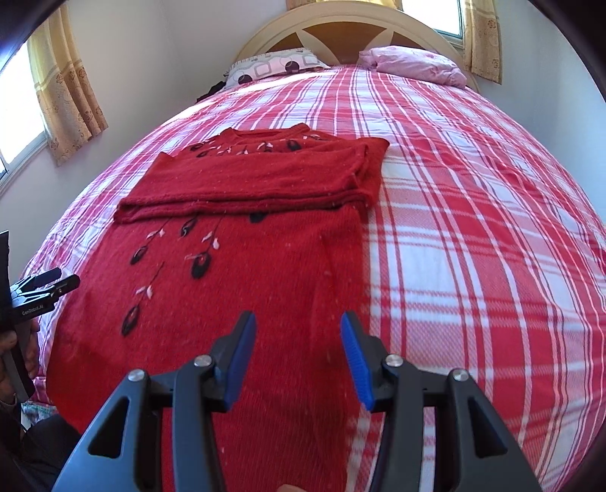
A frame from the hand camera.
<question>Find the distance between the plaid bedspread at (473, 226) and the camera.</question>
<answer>Its depth is about 7 inches.</answer>
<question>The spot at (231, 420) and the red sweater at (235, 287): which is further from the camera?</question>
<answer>The red sweater at (235, 287) is further.</answer>
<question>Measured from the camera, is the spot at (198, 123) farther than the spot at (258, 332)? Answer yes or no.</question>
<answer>Yes.</answer>
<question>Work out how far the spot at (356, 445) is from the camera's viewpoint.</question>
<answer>I'd estimate 4 inches.</answer>
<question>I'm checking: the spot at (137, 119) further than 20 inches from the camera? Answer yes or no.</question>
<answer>Yes.</answer>
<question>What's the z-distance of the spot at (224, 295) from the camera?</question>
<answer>About 7 inches from the camera.</answer>
